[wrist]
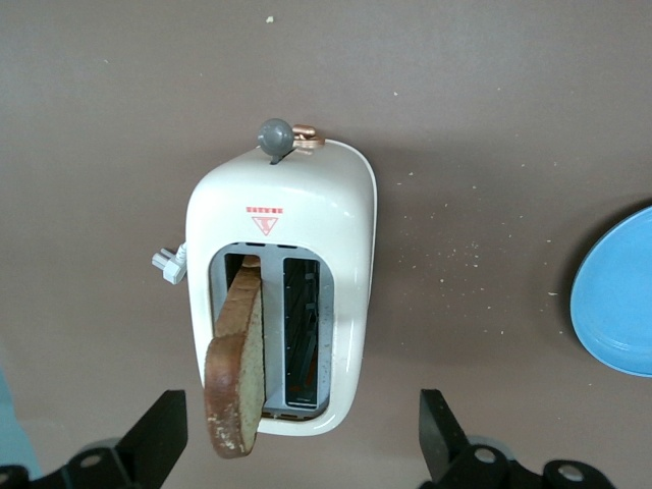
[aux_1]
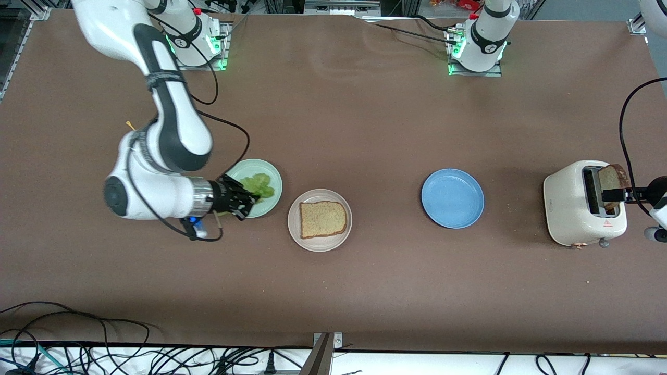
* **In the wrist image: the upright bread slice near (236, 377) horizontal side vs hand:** left
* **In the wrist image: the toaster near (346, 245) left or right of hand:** right
